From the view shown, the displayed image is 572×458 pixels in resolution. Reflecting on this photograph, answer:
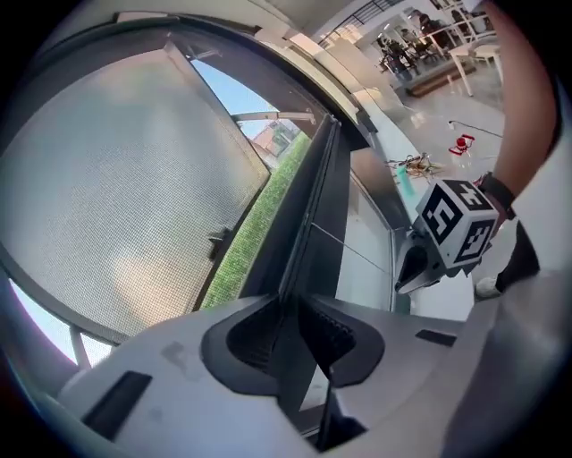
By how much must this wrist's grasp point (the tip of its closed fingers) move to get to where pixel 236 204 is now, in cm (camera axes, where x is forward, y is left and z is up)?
(38.6, 21.1, 14.5)

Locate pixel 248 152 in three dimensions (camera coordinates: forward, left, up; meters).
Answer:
(0.527, 0.174, 0.328)

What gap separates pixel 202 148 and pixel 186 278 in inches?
16.99

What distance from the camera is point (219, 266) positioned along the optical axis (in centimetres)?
39.2

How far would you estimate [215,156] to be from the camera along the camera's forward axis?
16.75 inches

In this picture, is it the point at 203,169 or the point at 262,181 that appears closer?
the point at 203,169

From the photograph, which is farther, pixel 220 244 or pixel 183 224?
pixel 220 244

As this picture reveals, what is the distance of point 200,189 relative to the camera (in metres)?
0.387

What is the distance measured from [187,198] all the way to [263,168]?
0.351m

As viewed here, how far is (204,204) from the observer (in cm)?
39.7

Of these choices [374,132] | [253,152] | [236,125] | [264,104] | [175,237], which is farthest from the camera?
[374,132]

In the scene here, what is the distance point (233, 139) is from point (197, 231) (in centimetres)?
39.9

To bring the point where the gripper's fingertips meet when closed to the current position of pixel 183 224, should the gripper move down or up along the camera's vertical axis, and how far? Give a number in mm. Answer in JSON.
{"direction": "up", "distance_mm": 63}

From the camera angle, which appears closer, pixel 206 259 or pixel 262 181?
pixel 206 259

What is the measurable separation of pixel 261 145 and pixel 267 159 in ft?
0.228

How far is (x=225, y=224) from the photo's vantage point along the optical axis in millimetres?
452

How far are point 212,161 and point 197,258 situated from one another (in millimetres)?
335

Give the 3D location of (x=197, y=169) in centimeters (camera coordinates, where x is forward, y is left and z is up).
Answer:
(37.4, 30.3, 19.3)

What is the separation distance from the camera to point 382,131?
149.6 centimetres

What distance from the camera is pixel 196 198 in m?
0.375

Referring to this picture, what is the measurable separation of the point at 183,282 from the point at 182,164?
0.359m

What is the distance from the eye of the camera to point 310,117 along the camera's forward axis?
0.364 meters

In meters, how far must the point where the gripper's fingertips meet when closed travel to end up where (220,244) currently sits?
0.372

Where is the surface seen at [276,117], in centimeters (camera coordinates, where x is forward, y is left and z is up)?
(38.9, 4.4, 38.2)

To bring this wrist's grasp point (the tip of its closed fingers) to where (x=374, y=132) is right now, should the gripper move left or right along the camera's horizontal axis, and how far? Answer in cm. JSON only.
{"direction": "right", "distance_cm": 128.0}

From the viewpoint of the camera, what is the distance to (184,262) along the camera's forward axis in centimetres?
33.2

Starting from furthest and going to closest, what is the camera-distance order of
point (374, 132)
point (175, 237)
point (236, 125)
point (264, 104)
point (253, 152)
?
point (374, 132) > point (253, 152) > point (236, 125) > point (264, 104) > point (175, 237)
